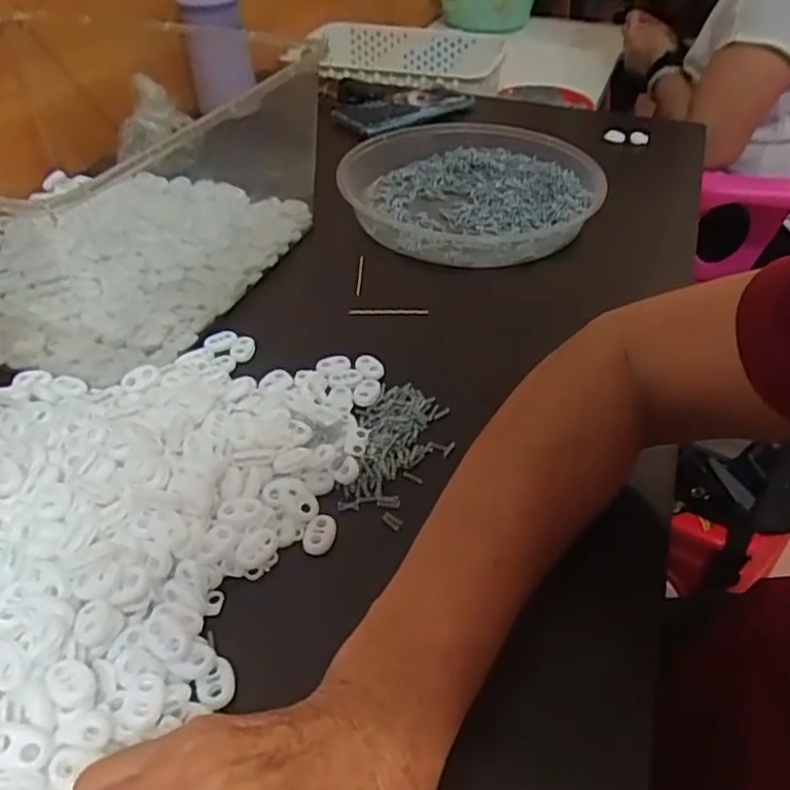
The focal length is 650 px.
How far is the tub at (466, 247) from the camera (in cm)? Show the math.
Edge pixels: (336, 187), (607, 187)
True size ≈ 24.8 cm
Size in the image = 607 − 336 = 271 px
Distance = focal length × true size / size in the image = 650 × 24.8 / 271 = 59.5 cm
